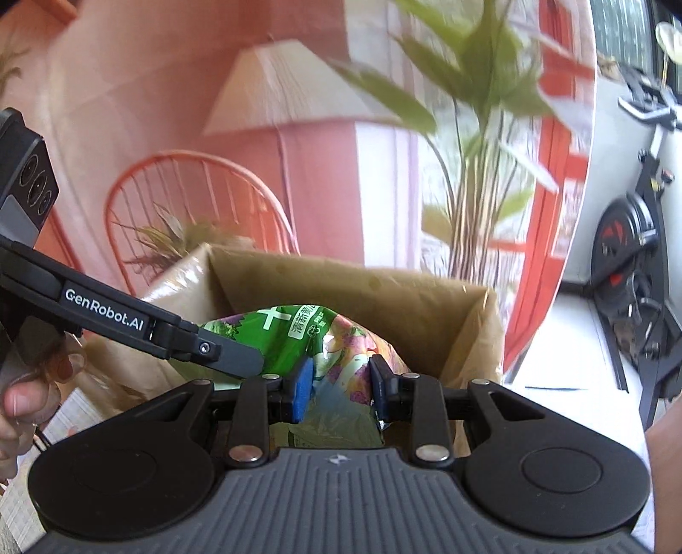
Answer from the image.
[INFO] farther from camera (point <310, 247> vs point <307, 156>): Point <310, 247>.
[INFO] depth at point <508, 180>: 40 cm.
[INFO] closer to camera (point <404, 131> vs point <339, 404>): Point <339, 404>.
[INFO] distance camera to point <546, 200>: 41 cm.
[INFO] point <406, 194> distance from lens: 44 cm.
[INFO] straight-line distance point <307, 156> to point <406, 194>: 15 cm.
